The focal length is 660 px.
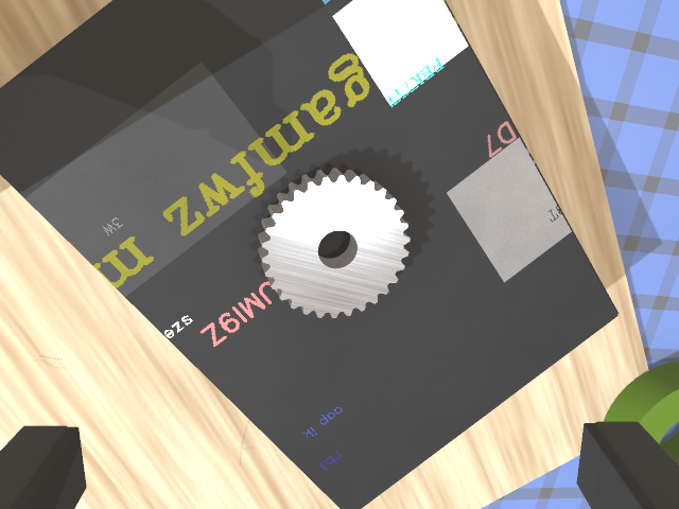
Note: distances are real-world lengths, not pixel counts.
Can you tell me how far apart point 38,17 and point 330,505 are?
235 mm

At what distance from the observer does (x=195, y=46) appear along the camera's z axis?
197 millimetres

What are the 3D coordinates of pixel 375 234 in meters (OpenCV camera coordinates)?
(0.012, -0.007, 0.223)

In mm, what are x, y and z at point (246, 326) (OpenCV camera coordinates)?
(-33, 26, 234)

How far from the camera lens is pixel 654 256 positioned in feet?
1.00

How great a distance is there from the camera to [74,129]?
0.646ft

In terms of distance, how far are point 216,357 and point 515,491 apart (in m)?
0.19

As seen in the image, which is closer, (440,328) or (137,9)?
(137,9)

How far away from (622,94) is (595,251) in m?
0.07

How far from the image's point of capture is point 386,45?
0.692 feet

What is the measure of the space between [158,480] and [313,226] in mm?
141

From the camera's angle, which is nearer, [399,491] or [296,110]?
[296,110]

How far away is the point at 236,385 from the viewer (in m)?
0.24

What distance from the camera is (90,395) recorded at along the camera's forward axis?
0.847ft

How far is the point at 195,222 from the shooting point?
0.709 feet

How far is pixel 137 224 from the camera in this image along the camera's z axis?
0.21m

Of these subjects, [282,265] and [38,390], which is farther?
[38,390]
